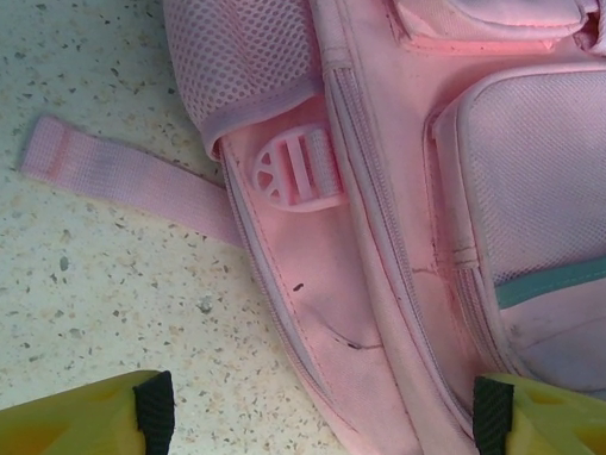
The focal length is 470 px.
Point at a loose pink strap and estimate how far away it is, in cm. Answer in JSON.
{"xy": [113, 166], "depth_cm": 20.0}
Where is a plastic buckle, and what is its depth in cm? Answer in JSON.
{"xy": [295, 166], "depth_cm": 17.7}
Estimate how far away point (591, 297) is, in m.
0.197
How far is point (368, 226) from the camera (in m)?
0.169
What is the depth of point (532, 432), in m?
0.069
